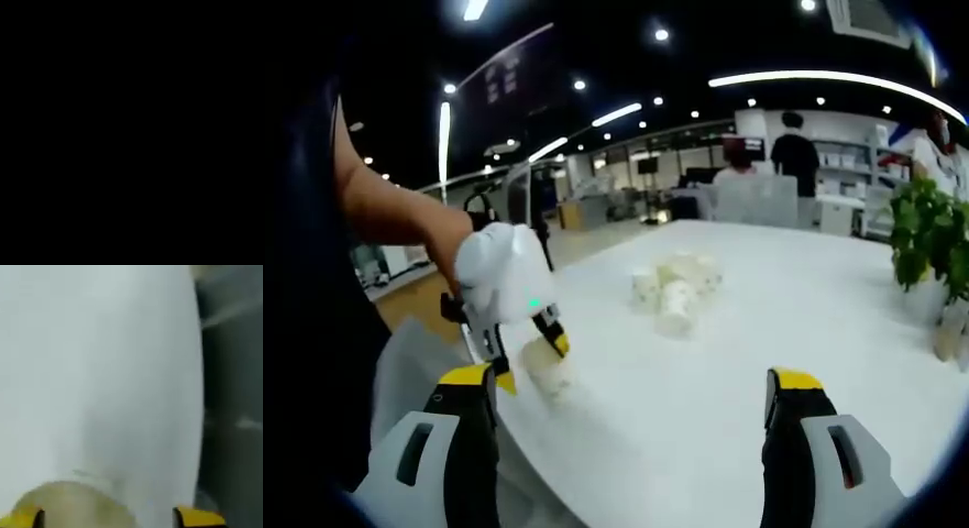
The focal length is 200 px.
depth to the white table seen at (33, 333) (millimetres) = 174
sensor-to-point (60, 419) distance (millimetres) = 168
distance between point (88, 446) and the white table seen at (33, 333) (millimetres) = 120
